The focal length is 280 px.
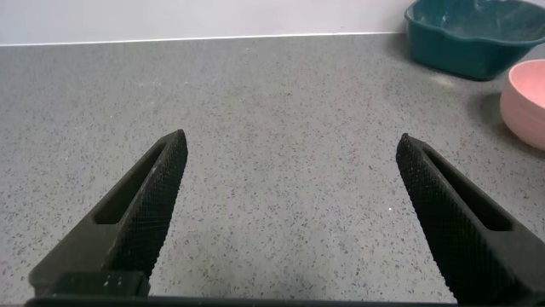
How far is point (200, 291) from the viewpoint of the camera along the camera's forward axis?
0.791 ft

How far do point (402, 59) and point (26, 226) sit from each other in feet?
2.01

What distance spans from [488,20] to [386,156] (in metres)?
0.41

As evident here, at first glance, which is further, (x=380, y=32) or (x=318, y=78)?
(x=380, y=32)

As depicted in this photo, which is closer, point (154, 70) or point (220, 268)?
point (220, 268)

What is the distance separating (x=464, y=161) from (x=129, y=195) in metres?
0.38

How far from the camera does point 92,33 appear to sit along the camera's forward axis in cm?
60.2

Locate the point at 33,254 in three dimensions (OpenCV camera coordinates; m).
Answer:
(-0.229, 0.100, 0.267)

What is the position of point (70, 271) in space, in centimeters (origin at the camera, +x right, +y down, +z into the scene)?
(-4.4, 2.7, 6.1)

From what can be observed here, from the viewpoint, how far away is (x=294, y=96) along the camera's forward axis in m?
0.44

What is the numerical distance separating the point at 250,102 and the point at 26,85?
0.42 metres

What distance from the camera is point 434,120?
39.1 cm

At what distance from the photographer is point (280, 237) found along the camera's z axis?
0.28m

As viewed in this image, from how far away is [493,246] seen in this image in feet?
0.23

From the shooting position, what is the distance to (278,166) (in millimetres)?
341

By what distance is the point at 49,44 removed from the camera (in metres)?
0.62

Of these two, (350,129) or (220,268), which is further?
(350,129)
